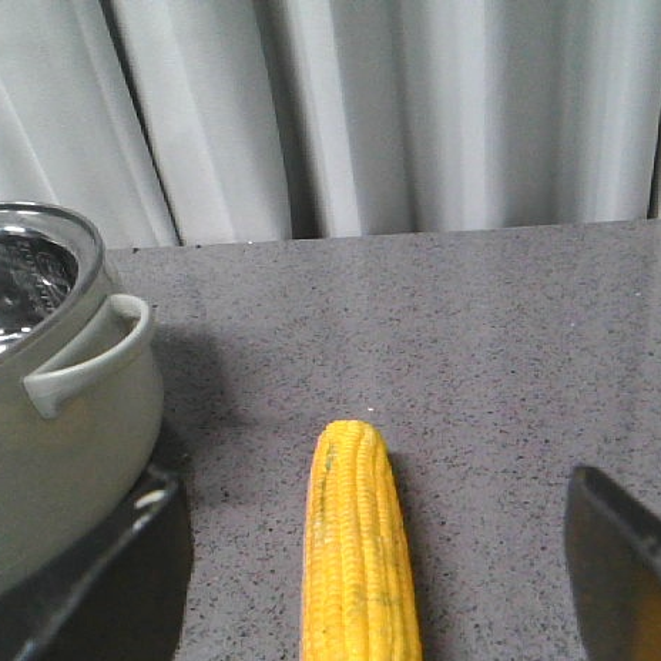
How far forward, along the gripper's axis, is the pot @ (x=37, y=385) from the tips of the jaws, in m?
Roughly 0.184 metres ahead of the tips.
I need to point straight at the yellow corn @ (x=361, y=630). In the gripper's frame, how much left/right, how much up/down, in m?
It's 0.004 metres left and 0.135 metres down.
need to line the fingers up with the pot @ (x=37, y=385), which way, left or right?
The pot @ (x=37, y=385)? left.
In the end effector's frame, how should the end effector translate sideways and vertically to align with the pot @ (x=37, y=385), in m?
The gripper should go 0.146 metres left and 0.062 metres down.
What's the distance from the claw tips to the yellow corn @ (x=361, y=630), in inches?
7.0 inches.
